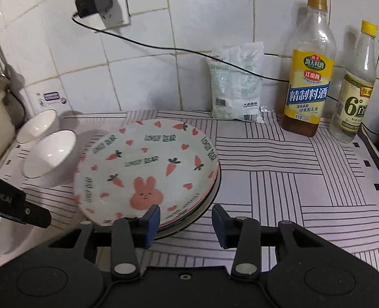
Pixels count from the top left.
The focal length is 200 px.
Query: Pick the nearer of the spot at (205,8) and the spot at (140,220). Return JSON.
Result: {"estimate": "spot at (140,220)"}
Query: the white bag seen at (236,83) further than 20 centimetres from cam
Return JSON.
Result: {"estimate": true}
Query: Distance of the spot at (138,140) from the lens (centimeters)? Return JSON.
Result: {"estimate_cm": 32.9}
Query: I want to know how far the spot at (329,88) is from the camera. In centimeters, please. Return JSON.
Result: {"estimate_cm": 34.3}
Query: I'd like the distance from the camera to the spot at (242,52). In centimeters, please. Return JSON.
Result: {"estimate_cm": 32.0}
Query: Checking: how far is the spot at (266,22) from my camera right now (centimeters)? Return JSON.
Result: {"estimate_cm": 29.5}
